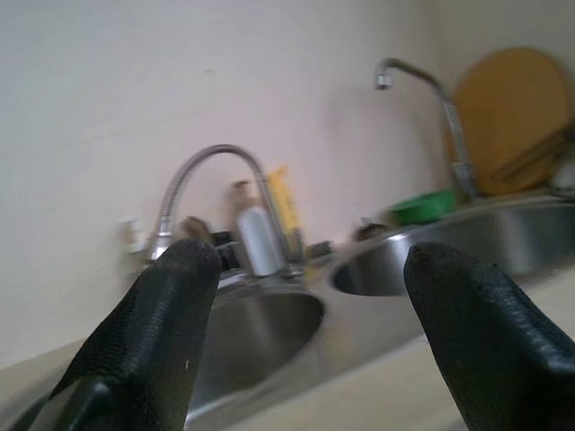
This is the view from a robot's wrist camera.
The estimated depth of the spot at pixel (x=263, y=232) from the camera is 68 cm.
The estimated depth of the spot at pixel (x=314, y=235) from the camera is 78 cm.
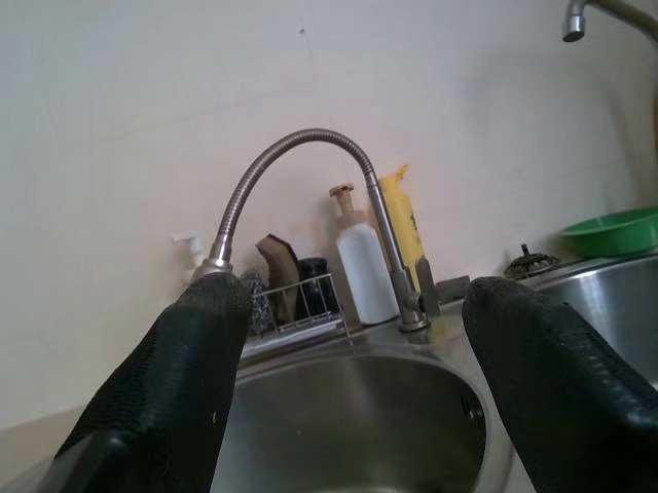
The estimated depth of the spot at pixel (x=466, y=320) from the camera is 10 cm.
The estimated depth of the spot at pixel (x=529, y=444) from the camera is 8 cm.
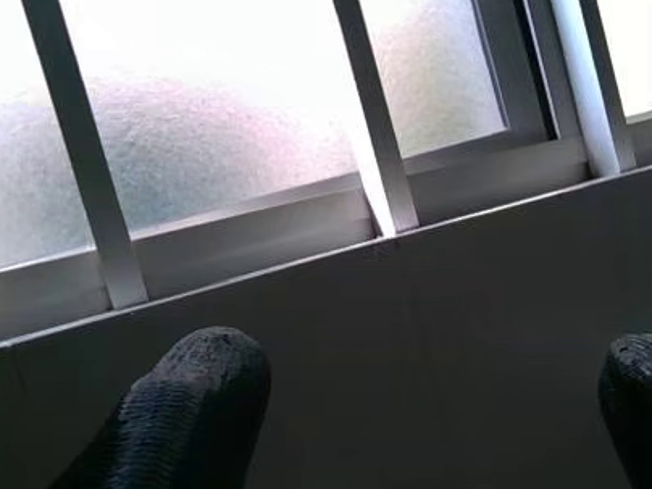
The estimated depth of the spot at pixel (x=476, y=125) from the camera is 52 cm.
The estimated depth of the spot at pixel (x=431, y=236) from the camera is 37 cm.
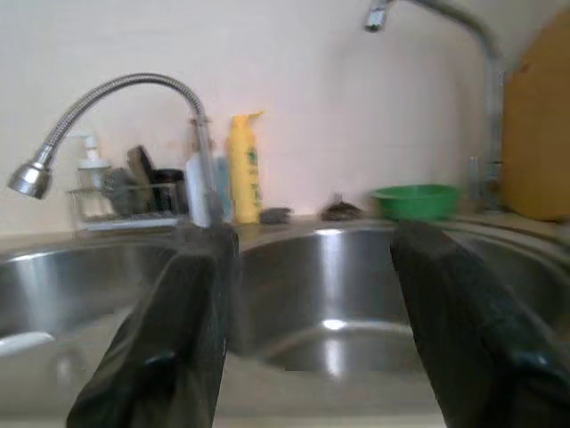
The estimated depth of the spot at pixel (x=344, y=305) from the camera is 54 cm.
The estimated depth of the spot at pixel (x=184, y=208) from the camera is 63 cm.
